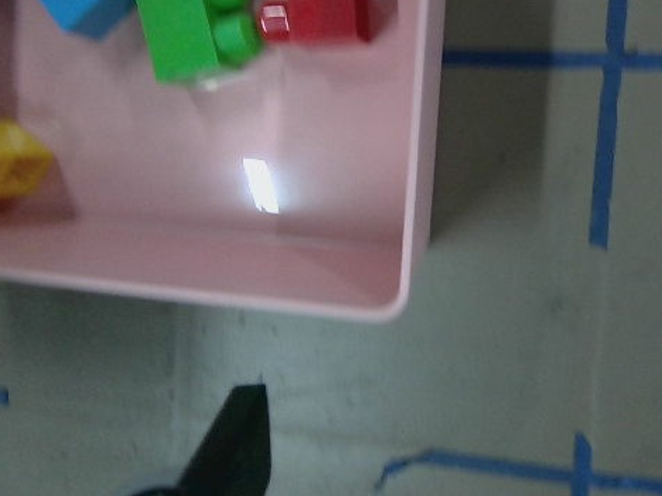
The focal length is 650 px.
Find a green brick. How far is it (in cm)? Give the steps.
Location: (198, 27)
Endpoints: (145, 32), (246, 6)
Apparent span = √((246 - 145)² + (32 - 6)²) = 104 px
Actual span ≈ 5.7 cm
Distance from the camera = focal length · actual span / apparent span = 650 · 5.7 / 104 = 35.6 cm
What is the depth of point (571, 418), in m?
0.368
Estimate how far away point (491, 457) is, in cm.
37.8
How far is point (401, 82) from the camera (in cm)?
37.3
